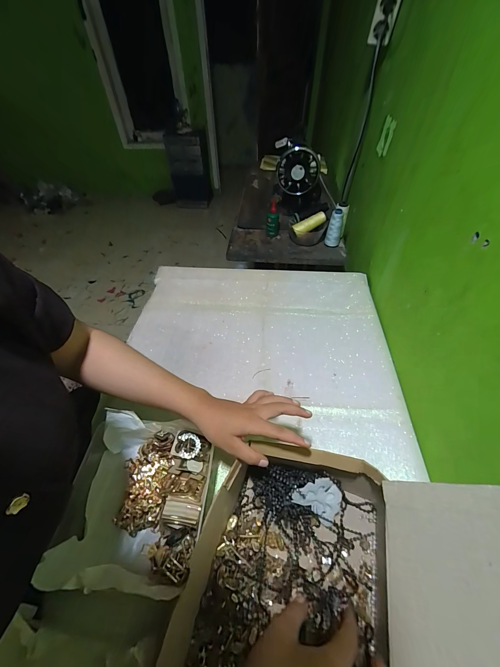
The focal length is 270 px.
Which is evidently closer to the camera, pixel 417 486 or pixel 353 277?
pixel 417 486

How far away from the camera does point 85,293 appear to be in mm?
1838

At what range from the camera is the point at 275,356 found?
591 millimetres

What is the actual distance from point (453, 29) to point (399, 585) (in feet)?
2.565

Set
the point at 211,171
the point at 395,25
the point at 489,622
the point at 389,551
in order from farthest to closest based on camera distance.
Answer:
the point at 211,171 → the point at 395,25 → the point at 389,551 → the point at 489,622

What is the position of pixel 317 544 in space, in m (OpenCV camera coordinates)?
(0.093, 0.292, 0.369)

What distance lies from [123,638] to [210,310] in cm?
56.8

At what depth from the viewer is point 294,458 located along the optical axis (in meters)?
0.363

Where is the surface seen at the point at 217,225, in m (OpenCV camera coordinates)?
(-0.297, -0.999, 2.459)

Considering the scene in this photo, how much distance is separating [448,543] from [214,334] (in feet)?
1.679

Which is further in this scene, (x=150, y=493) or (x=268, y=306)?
(x=268, y=306)

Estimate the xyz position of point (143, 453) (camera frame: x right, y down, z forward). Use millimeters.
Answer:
(-173, 194, 432)

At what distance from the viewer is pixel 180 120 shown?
2.092 m

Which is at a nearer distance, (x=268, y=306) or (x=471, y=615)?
(x=471, y=615)

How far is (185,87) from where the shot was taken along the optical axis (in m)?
1.981

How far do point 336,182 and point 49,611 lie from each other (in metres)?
1.508

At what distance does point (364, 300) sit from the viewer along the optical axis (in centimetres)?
68.7

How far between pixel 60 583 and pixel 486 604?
1.378 feet

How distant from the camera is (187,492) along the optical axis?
1.237 feet

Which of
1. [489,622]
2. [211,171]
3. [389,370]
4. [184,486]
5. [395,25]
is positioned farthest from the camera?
[211,171]

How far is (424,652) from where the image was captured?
223mm

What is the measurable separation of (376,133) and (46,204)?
2.480 m

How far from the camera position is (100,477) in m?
0.421
